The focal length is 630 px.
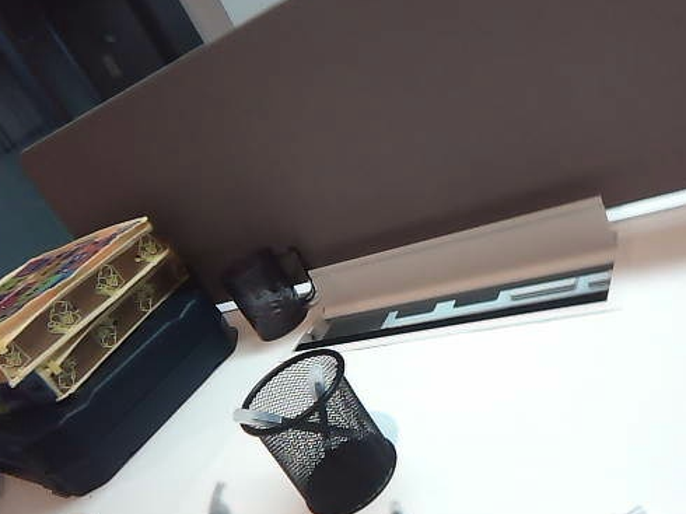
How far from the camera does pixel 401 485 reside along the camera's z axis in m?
0.48

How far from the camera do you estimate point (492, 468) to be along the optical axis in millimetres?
445

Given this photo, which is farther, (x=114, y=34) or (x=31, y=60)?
(x=114, y=34)

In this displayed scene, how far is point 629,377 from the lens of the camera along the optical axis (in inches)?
17.88

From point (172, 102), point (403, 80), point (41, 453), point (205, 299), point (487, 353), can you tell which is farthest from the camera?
point (205, 299)

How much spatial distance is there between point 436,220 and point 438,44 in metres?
0.20

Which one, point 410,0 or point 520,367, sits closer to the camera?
point 520,367

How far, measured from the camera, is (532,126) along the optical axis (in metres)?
0.62

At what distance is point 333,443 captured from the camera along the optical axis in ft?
1.53

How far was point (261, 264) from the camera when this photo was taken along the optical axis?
80.8 centimetres

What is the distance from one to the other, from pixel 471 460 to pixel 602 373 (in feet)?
0.39

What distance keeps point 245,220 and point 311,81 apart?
231 mm

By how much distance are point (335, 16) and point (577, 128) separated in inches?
10.23

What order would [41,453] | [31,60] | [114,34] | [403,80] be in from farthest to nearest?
[114,34]
[31,60]
[41,453]
[403,80]

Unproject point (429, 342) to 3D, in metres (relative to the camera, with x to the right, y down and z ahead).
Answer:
(0.086, 0.085, 0.631)

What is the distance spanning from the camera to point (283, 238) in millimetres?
839

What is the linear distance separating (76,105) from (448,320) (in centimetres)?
385.0

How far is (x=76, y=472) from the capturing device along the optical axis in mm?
702

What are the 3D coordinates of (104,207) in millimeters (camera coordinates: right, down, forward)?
(-348, -71, 950)

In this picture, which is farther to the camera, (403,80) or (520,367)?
(403,80)

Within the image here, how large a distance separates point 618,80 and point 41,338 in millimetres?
656

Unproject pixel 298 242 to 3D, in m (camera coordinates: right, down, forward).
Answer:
(-0.057, -0.018, 0.832)

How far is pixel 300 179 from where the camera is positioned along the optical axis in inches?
30.40
